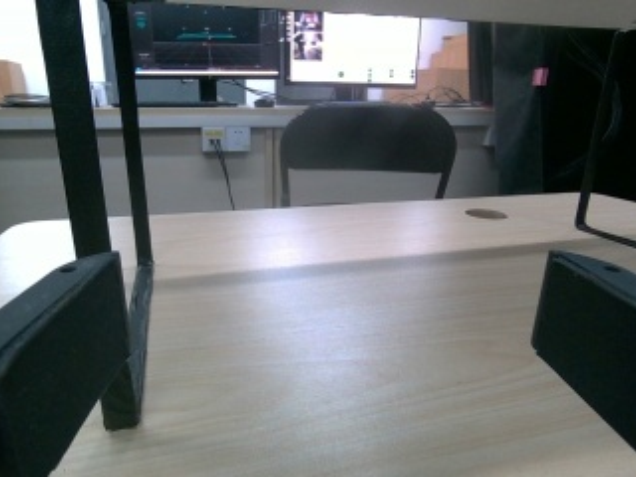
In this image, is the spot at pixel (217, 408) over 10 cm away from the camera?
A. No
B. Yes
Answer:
B
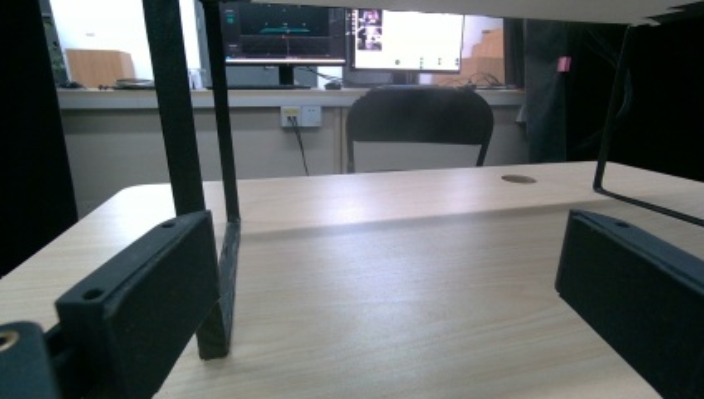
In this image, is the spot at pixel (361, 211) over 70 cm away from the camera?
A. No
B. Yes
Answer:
A
